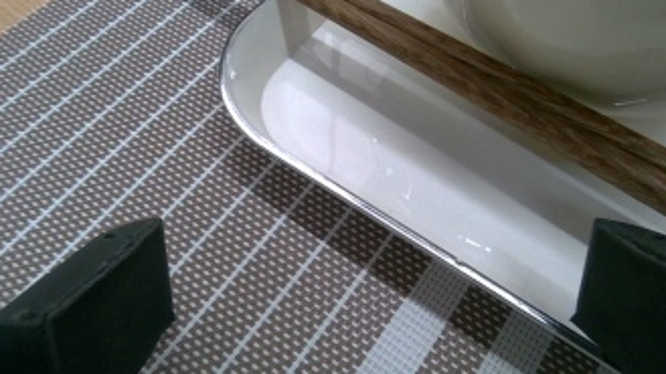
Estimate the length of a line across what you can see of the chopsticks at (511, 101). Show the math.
Real span ≈ 1.2 cm
Opposite edges: (501, 120), (525, 76)
Span in the image = √((525 − 501)² + (120 − 76)²) = 50 px
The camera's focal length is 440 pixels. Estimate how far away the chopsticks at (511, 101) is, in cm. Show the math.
Distance from the camera = focal length × real span ÷ span in the image = 440 × 1.2 ÷ 50 = 10.6 cm
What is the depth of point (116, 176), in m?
0.12
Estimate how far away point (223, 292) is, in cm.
10.8
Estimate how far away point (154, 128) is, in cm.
12.7
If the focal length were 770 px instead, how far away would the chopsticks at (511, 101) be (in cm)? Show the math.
Distance from the camera = focal length × real span ÷ span in the image = 770 × 1.2 ÷ 50 = 18.5 cm
